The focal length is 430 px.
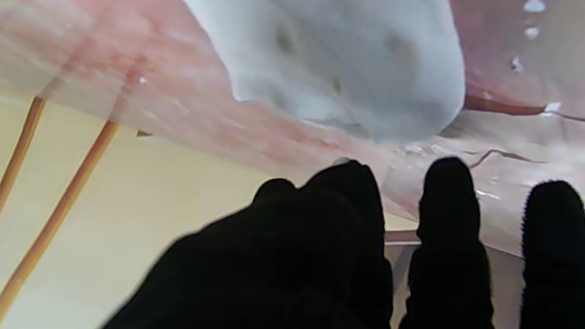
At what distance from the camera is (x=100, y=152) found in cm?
37.4

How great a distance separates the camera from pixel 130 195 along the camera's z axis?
36.3 cm

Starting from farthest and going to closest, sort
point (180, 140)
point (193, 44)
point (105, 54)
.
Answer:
point (180, 140) > point (105, 54) > point (193, 44)

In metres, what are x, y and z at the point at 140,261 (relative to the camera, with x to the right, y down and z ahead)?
(-0.120, 0.077, 0.350)

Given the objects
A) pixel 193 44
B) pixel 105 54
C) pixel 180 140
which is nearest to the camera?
pixel 193 44

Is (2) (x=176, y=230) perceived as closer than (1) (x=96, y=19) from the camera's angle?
No

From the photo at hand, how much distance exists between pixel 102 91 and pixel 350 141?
6.53 inches

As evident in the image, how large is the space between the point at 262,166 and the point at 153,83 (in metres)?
0.113

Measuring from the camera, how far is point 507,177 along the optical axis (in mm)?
186

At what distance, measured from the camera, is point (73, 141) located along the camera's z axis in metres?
0.379

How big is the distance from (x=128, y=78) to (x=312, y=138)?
0.105 metres

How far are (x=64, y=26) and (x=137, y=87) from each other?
5.1 cm

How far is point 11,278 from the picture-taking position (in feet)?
1.166

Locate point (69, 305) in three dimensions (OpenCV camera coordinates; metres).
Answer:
(-0.174, 0.110, 0.346)

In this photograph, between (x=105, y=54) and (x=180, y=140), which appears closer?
(x=105, y=54)

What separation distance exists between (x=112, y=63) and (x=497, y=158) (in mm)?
190

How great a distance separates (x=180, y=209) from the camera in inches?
13.94

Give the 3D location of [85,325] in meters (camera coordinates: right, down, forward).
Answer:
(-0.160, 0.125, 0.341)

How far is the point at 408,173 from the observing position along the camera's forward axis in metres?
0.228

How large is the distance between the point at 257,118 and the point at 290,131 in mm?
19

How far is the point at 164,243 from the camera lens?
1.151 feet

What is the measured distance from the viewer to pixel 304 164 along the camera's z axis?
0.912 feet
